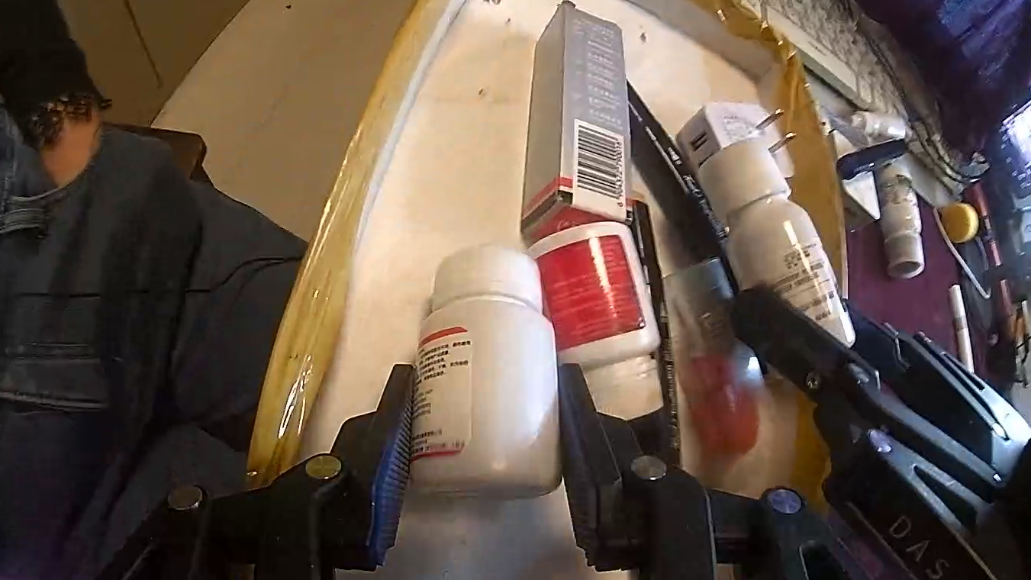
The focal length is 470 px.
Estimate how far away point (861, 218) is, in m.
0.215
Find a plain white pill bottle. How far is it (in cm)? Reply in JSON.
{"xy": [484, 376], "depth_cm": 9.7}
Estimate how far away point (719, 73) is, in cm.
22.8
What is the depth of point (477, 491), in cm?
8.9
